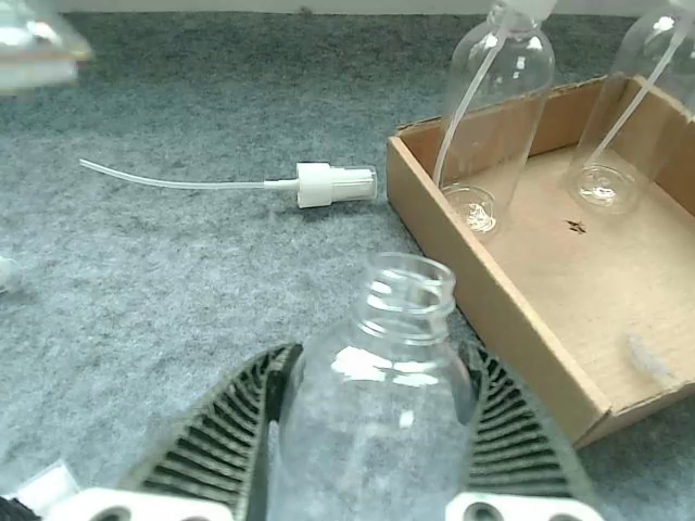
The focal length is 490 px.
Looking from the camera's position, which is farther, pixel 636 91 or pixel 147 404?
pixel 636 91

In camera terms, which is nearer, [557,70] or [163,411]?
[163,411]

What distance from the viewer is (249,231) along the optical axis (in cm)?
25.3

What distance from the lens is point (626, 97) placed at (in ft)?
0.746

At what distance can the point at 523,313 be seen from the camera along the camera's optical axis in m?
0.175

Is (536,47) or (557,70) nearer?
(536,47)

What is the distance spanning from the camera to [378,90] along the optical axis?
337 mm

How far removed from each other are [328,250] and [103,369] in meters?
0.111

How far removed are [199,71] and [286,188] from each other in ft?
0.499

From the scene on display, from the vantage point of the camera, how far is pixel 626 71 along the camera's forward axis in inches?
8.67

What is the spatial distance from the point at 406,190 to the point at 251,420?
161 millimetres

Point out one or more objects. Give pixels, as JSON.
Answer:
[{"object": "uncapped bottle", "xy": [395, 293]}]

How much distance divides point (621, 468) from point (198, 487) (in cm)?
16.7

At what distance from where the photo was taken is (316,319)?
220mm

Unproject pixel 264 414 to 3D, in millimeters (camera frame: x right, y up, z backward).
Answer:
(-19, -31, -98)

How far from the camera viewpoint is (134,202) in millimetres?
264

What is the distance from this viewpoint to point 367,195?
0.262 meters

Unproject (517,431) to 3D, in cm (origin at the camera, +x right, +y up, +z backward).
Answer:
(3.0, -3.2, -9.3)
